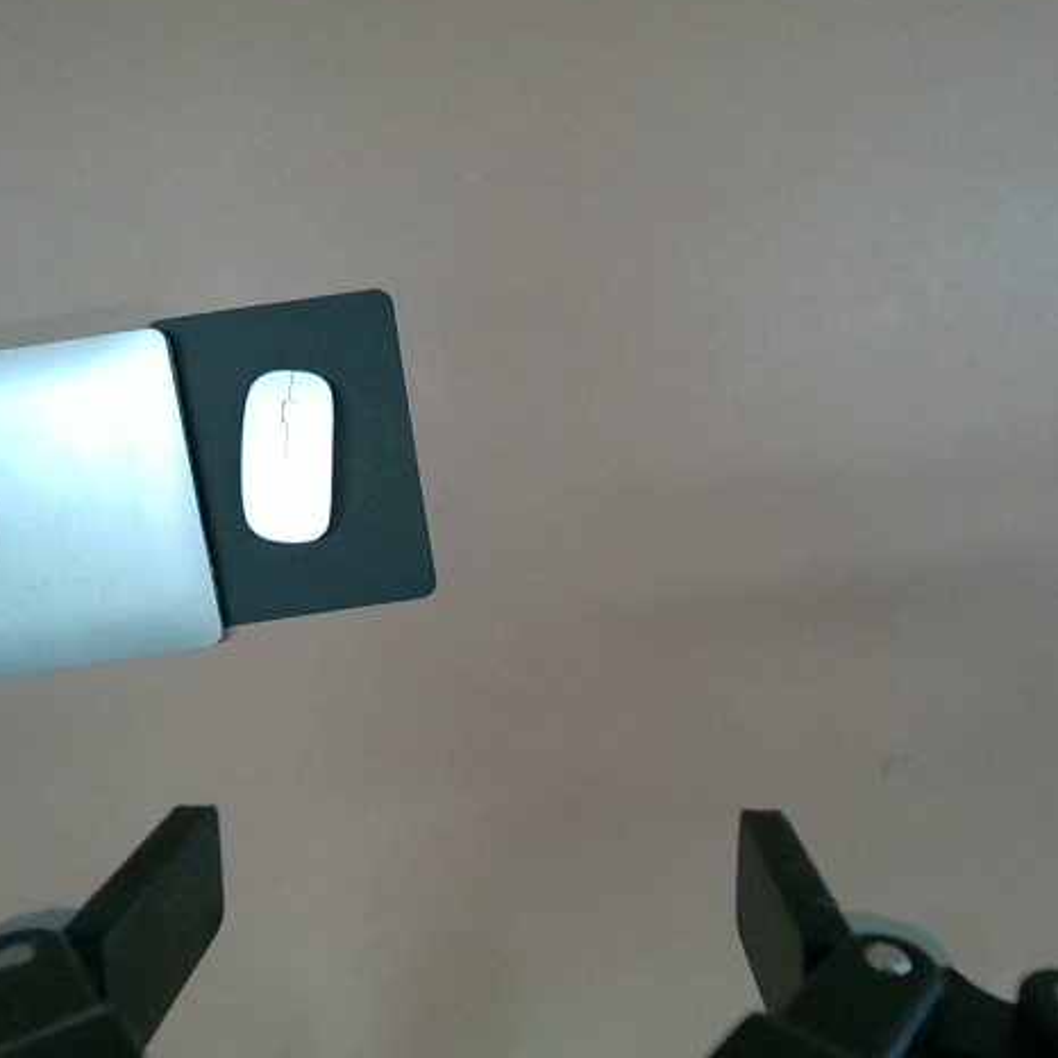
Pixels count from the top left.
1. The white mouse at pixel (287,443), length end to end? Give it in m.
About 0.111 m.
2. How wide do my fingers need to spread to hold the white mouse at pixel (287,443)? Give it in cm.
It's about 5.8 cm across.
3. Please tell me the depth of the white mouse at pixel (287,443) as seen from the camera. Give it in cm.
I'd say 56.7 cm.
